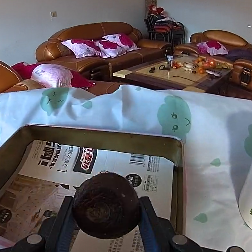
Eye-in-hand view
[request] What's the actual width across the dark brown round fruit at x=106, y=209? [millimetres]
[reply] Approximately 38 millimetres
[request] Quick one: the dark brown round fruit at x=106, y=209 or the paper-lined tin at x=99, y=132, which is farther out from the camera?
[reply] The paper-lined tin
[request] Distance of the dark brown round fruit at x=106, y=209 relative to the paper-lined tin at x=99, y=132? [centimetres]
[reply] Approximately 13.0 centimetres
